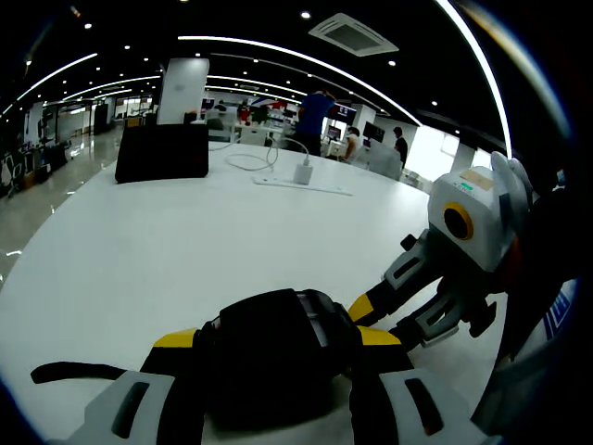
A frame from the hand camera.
Checking: how far is the spot at pixel (x=284, y=95) from the case @ (x=278, y=356), in feet? No need to be exact. Return JSON.
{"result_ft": 23}
Now determine: the case @ (x=278, y=356) or the spot at pixel (x=392, y=316), which is farther from the camera? Return JSON.
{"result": "spot at pixel (x=392, y=316)"}
More than 8 feet between the camera and the spot at pixel (x=361, y=123)? Return JSON.
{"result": true}
If you measured from the camera, how much farther would the spot at pixel (x=284, y=95) be than the spot at pixel (x=339, y=113), in feet? No need to be exact. Return JSON.
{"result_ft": 6}
how far between the spot at pixel (x=399, y=186) and the spot at pixel (x=339, y=113)
Measure in feet. No need to be exact. Return JSON.
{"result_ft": 11}
Give me the range from the camera to the spot at pixel (x=399, y=186). Measure in feet. No need to be exact. Return JSON.
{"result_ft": 4}
What is the distance between the camera and the spot at pixel (x=259, y=139), in feet? No need to be exact. Return JSON.
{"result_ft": 10}
